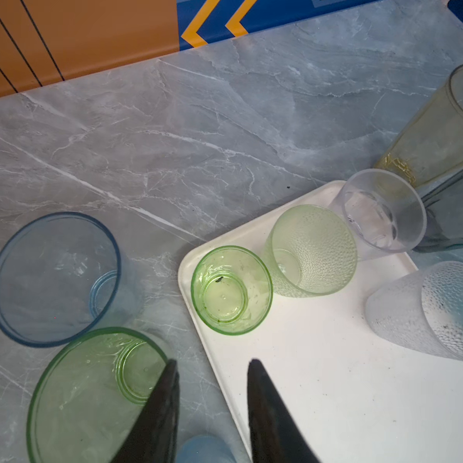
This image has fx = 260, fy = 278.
Q: Is the white tray at (381, 402) within a 10 cm straight-line reach from the fingertips of the gripper?
A: No.
Q: In the photo, is the small green cup at (232, 282) right or left of the white tray at (381, 402)?
A: Left.
Q: can you tell me if the small green cup at (232, 282) is down or up from the white tray at (381, 402) in the picture?
A: Up.
